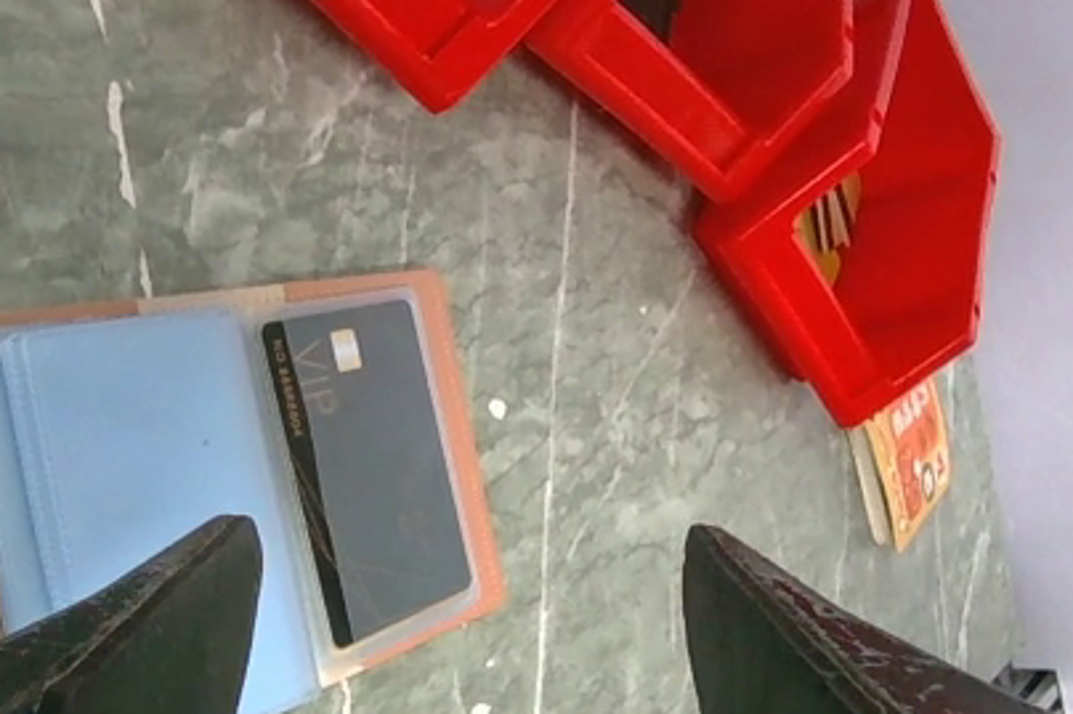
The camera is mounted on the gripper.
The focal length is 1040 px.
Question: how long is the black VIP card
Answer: 0.086 meters

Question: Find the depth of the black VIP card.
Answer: 0.279 meters

